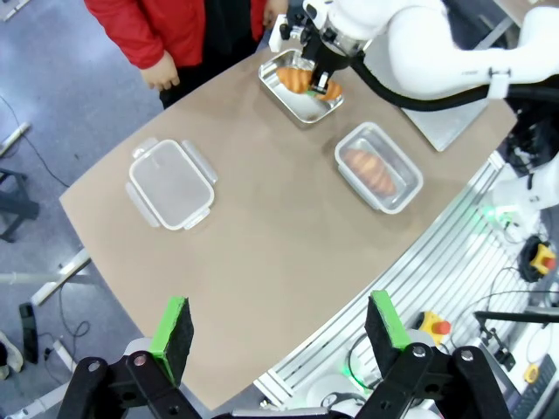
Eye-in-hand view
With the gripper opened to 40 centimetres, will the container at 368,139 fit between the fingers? yes
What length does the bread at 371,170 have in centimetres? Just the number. 13.5
